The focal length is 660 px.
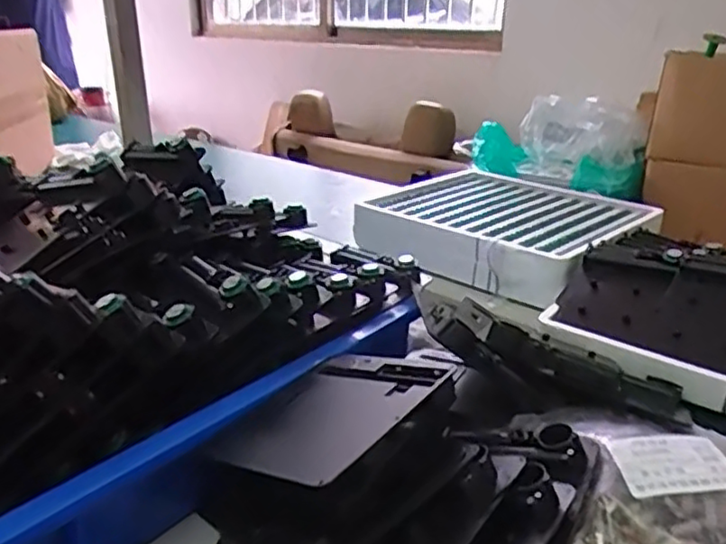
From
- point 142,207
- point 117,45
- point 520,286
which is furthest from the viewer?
point 117,45

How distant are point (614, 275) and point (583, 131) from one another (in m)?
1.719

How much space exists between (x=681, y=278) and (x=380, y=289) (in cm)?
29.9

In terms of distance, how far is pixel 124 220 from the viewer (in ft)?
1.722

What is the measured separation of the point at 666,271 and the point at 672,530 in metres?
0.353

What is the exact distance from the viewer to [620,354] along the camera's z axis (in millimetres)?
603

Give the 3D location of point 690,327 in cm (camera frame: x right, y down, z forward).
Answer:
(30.0, 5.1, 60.6)

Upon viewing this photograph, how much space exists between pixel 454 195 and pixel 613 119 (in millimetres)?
1321

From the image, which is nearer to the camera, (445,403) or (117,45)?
(445,403)

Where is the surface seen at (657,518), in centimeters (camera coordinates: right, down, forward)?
(17.1, 14.3, 38.4)

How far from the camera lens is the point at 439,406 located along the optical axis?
41.8cm

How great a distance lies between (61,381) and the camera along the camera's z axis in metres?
0.362

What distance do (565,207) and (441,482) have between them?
0.682m

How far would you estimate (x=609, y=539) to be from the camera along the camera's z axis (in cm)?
38.5

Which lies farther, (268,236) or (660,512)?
(268,236)

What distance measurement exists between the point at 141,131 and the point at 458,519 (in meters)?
1.076

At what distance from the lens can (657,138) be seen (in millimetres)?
2018

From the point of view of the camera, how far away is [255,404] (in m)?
0.435

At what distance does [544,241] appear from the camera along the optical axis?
828mm

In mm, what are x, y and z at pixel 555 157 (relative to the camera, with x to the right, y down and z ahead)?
(678, -406, 2338)

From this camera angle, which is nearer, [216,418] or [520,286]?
[216,418]

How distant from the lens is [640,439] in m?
0.436

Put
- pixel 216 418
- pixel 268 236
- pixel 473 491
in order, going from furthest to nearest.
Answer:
1. pixel 268 236
2. pixel 216 418
3. pixel 473 491
